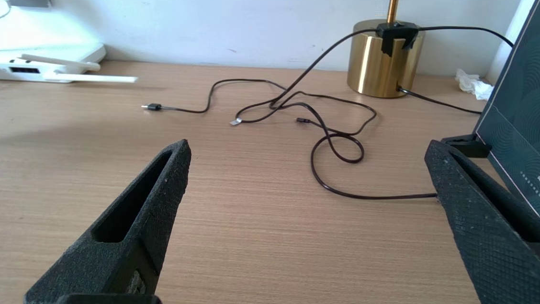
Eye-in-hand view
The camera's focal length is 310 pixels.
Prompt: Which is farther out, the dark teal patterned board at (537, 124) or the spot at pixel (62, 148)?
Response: spot at pixel (62, 148)

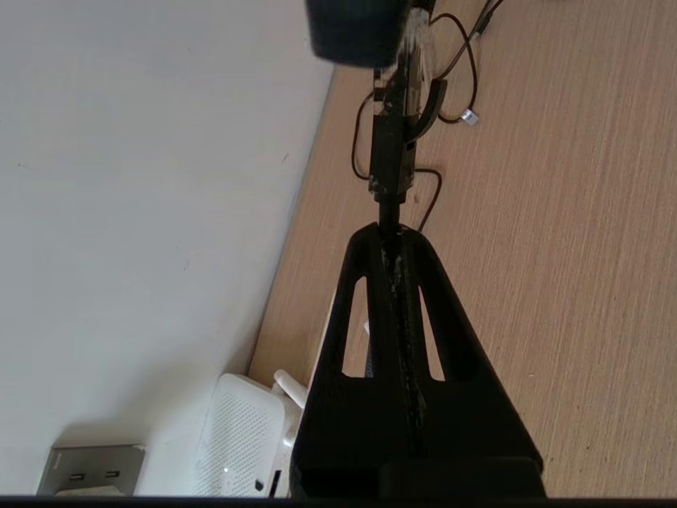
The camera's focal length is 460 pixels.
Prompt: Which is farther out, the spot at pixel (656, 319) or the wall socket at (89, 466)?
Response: wall socket at (89, 466)

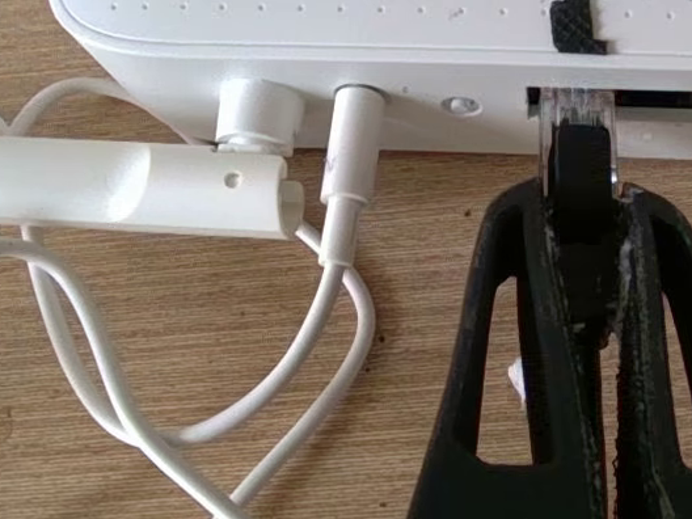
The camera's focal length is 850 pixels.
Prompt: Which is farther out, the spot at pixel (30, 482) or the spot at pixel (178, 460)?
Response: spot at pixel (30, 482)

